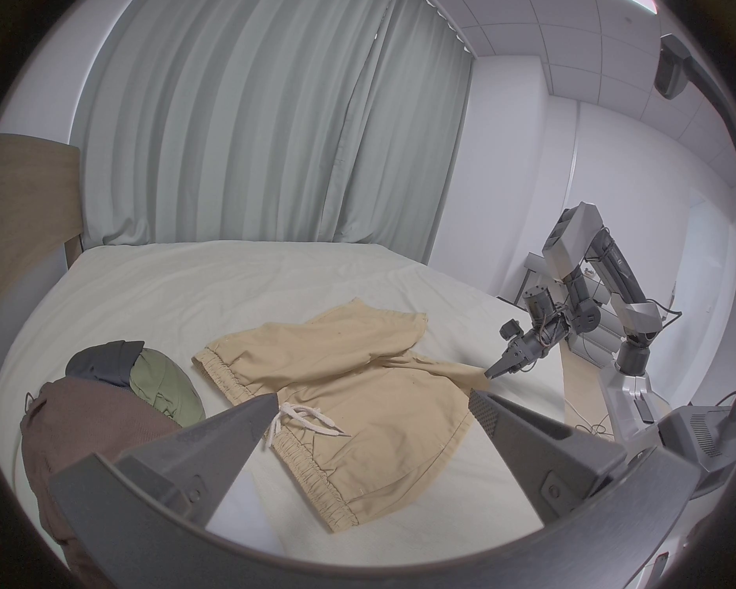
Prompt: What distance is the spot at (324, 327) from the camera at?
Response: Somewhere near 15.4 in.

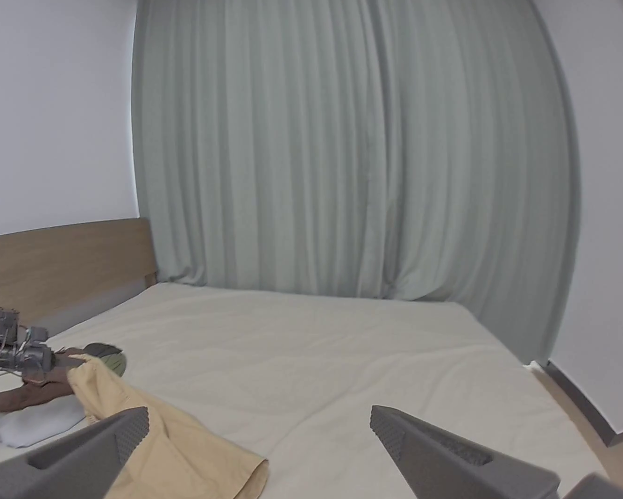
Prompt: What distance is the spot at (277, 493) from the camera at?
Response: Somewhere near 11.5 in.

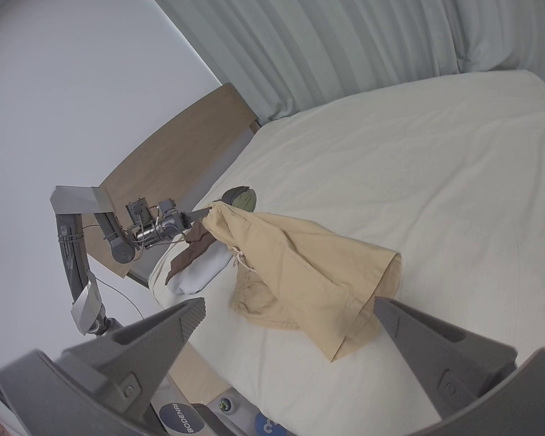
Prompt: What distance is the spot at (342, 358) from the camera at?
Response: Somewhere near 10.0 in.

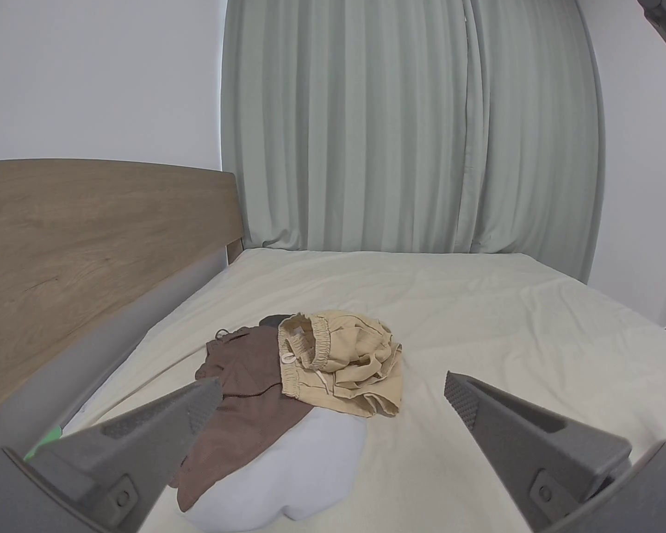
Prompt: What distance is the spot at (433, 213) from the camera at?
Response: Somewhere near 57.4 in.

